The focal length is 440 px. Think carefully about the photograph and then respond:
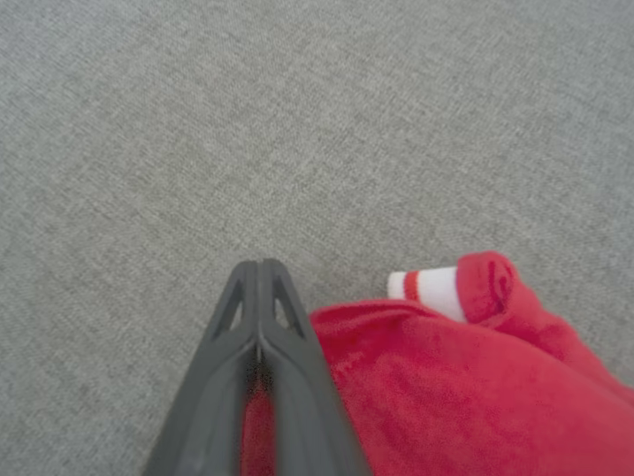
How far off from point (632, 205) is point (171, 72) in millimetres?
144

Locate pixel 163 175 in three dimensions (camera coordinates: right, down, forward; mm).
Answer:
(-46, -19, 128)

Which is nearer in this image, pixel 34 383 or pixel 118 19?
pixel 34 383

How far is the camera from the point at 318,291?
114 millimetres

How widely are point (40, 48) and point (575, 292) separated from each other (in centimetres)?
18.7

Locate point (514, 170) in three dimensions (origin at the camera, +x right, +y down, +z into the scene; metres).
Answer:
(0.056, -0.019, 0.130)

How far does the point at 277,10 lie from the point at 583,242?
12.3 cm

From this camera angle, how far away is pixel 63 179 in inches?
5.03

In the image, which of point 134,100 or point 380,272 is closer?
point 380,272

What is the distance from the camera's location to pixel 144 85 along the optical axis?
0.463 feet

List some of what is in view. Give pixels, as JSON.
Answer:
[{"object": "garment", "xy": [459, 404]}]

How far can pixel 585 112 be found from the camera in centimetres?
14.1

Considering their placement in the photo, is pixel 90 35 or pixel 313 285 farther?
pixel 90 35

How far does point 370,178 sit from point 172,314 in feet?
0.22

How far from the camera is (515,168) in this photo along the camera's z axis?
0.429ft

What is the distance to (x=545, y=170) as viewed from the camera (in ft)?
0.43

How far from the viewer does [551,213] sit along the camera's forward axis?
125 millimetres

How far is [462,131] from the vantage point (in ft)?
0.45
